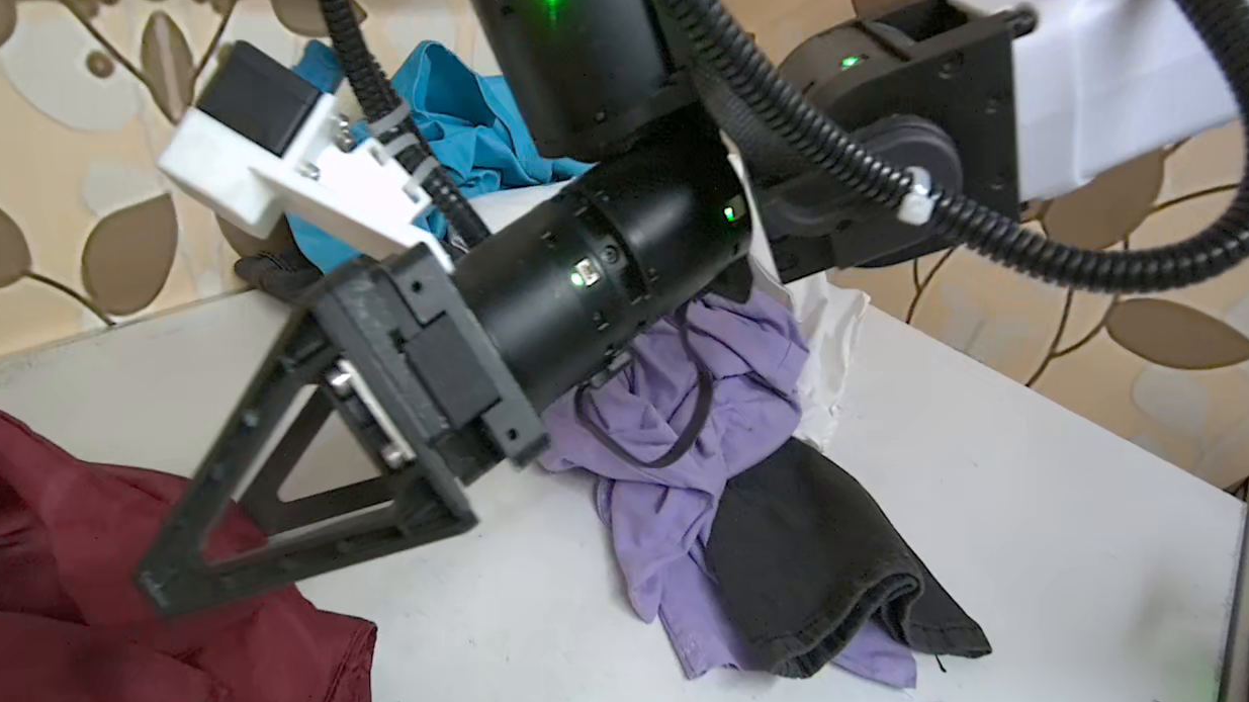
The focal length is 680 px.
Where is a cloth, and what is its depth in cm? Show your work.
Pixel: (821, 576)
Edge pixels: (750, 655), (898, 534)
Span in the image = √((898 − 750)² + (655 − 534)²) = 191 px
Real span ≈ 10.9 cm
Depth = focal length × real span ÷ span in the image = 680 × 10.9 ÷ 191 = 38.8 cm
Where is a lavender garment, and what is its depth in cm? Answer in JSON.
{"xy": [652, 504], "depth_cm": 42.9}
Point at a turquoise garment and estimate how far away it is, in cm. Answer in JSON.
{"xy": [470, 124], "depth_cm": 61.4}
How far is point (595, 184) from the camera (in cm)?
21.5
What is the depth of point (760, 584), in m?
0.403
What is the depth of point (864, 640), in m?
0.397
